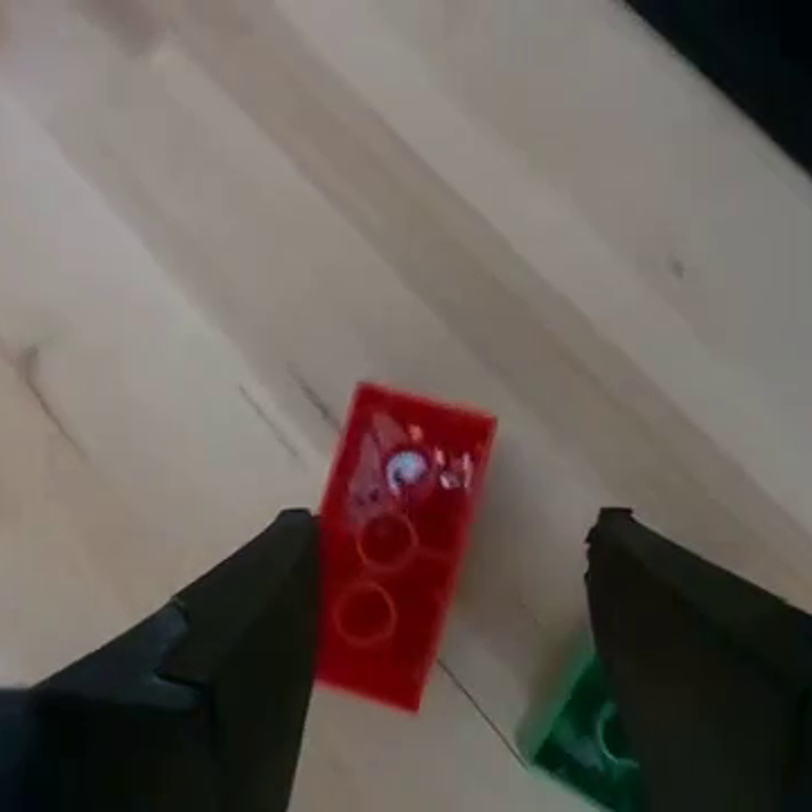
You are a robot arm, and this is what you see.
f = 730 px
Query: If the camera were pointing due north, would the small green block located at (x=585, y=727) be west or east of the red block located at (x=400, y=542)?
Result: East.
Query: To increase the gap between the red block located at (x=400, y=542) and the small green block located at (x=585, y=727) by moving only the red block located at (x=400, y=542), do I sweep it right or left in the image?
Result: Left.
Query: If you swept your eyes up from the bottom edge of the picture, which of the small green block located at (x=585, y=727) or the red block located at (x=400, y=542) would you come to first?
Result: The small green block.
